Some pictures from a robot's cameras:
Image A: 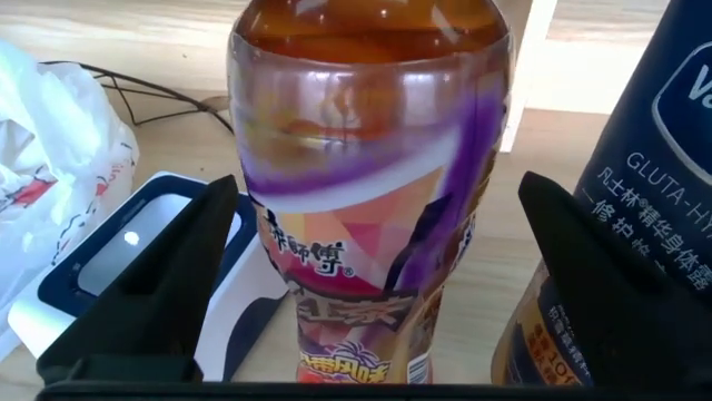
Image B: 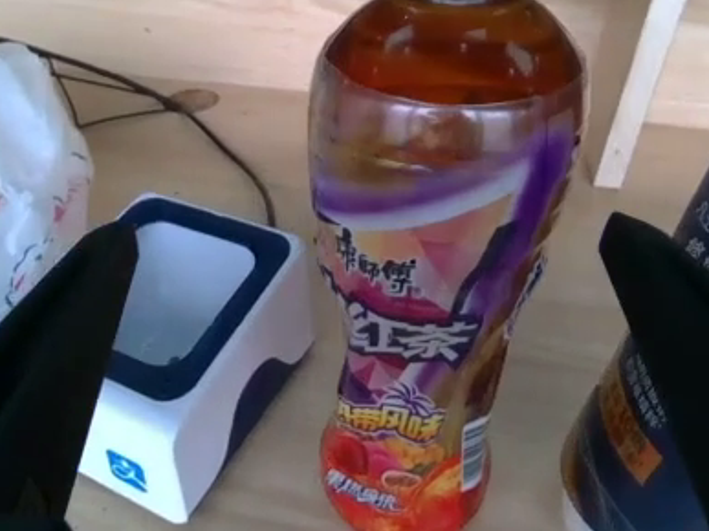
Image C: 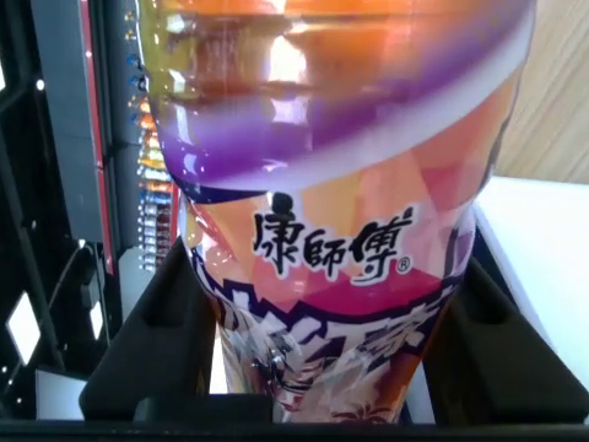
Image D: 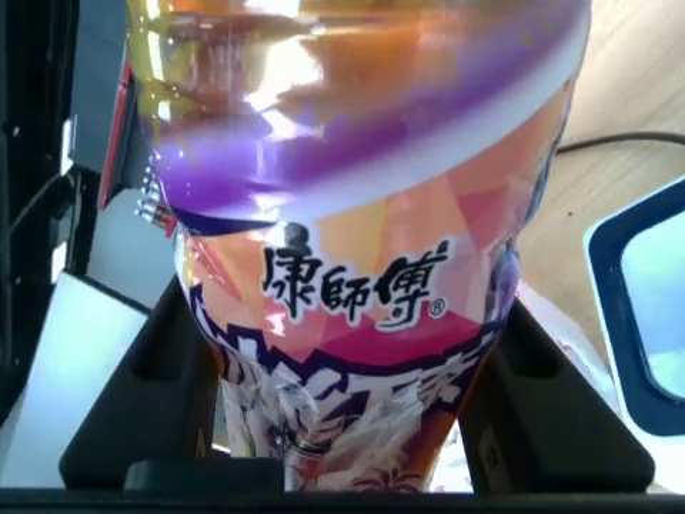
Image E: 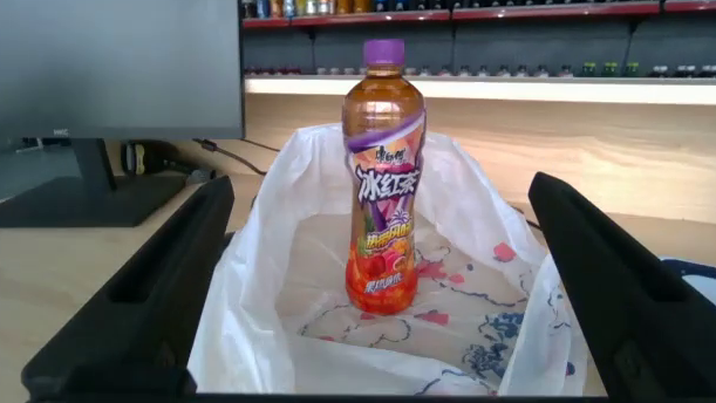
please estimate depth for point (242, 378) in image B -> 9.6in
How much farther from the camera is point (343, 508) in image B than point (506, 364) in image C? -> 6.1in
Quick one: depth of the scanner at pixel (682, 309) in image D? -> 7.7in
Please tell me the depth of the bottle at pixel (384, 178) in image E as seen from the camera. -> 11.4in
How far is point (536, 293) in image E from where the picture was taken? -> 11.7in
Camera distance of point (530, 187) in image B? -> 4.9in
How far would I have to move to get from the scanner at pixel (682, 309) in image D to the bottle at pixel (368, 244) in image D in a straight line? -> 7.2in
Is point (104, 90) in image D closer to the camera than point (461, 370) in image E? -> nope
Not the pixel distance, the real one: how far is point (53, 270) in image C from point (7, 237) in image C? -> 25.6in
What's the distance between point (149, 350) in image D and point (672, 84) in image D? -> 14.4in
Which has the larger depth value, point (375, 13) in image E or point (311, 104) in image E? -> point (375, 13) in image E
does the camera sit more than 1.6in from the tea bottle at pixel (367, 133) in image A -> yep
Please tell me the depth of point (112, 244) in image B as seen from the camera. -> 4.3in
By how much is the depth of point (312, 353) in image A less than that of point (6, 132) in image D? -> 116.4in
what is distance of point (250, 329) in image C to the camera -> 3.1in
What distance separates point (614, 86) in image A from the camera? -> 15.3in
